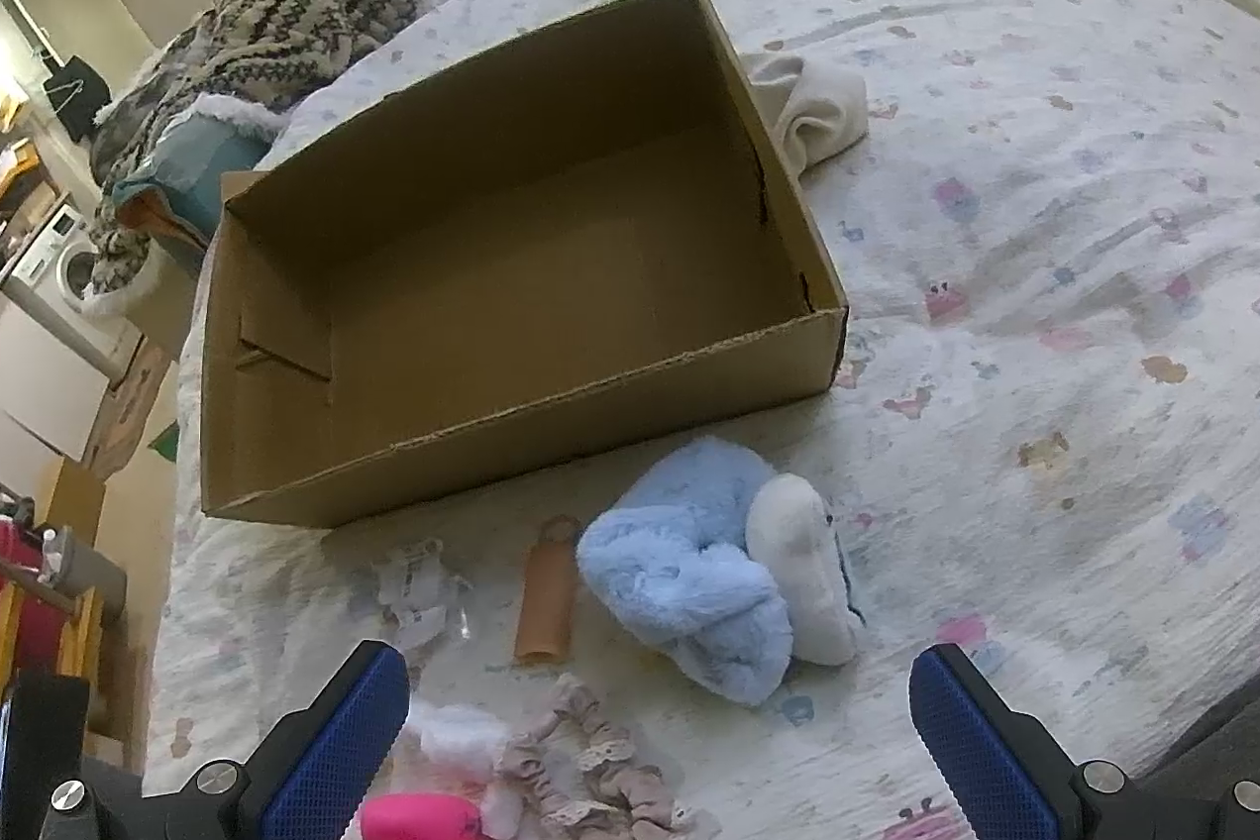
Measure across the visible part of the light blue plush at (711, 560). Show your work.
Real size ≈ 7.2 cm
Opposite edges: (635, 484), (791, 641)
Size in the image = √((791 - 635)² + (641 - 484)²) = 221 px
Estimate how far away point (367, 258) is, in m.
0.34
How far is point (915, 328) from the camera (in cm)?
26.9
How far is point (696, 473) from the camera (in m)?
0.20
